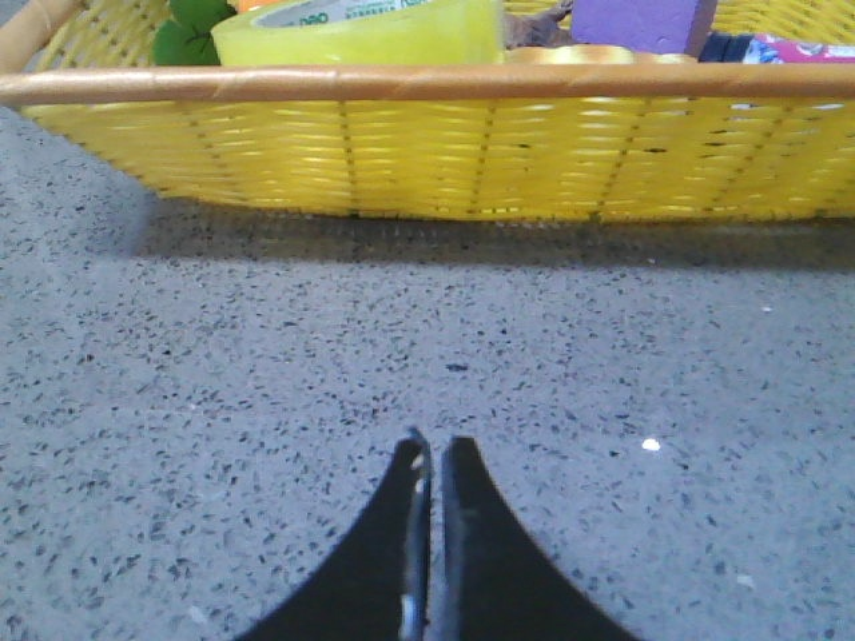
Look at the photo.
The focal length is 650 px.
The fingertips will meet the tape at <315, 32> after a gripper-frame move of 38 mm left, 79 mm up and 140 mm forward.
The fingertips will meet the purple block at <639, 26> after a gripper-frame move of 107 mm right, 87 mm up and 259 mm forward.
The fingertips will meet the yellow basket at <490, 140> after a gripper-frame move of 19 mm right, 47 mm up and 113 mm forward.
